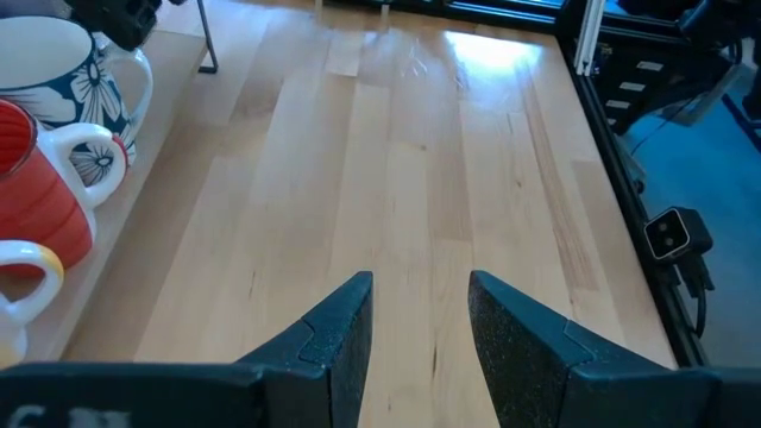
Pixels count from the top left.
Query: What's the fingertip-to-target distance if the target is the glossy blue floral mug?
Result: around 28.1 cm
